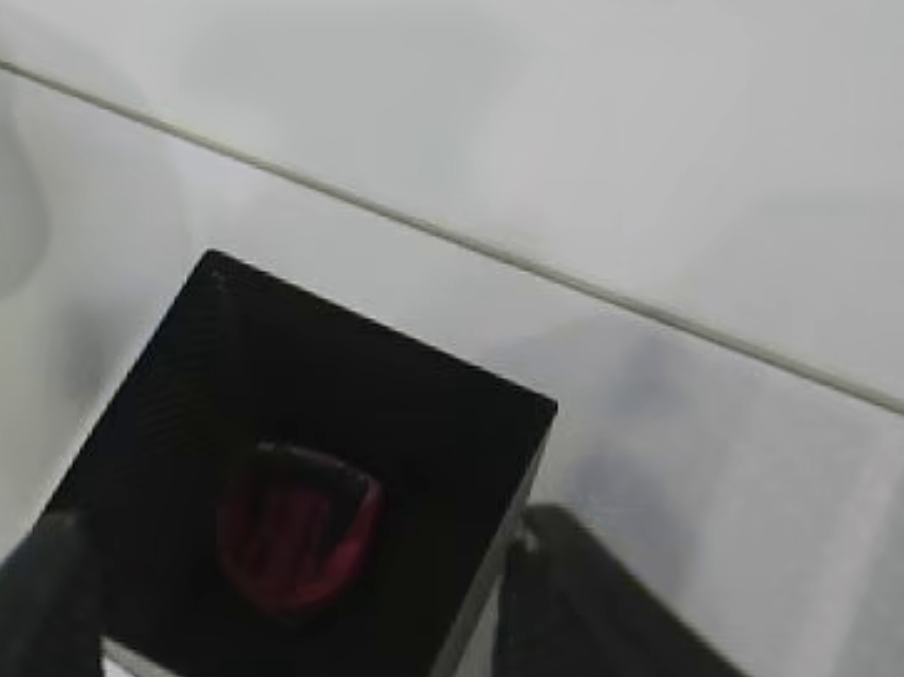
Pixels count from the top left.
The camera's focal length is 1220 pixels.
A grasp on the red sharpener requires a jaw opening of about 38 millimetres.
